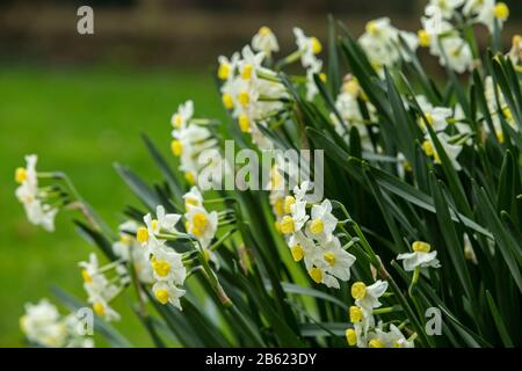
Operator: Please tell me the depth of the white cluster flower @ (314, 238) as seen from the camera. Roughly is fine.
Robot: Approx. 4 ft
